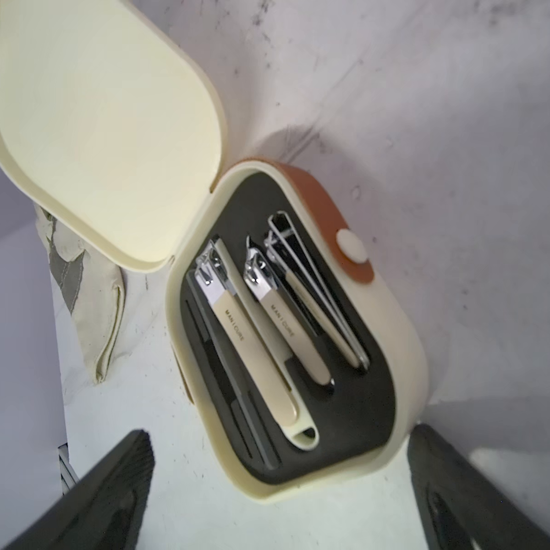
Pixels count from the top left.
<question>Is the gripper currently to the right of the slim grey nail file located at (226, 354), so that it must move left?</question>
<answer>yes</answer>
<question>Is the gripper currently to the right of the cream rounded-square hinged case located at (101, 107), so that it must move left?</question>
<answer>yes</answer>
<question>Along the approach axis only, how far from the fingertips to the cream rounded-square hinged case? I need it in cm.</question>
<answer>9.1 centimetres</answer>
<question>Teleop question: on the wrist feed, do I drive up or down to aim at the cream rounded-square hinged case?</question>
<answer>up</answer>
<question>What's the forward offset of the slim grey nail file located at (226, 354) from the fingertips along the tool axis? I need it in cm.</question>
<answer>4.3 centimetres</answer>
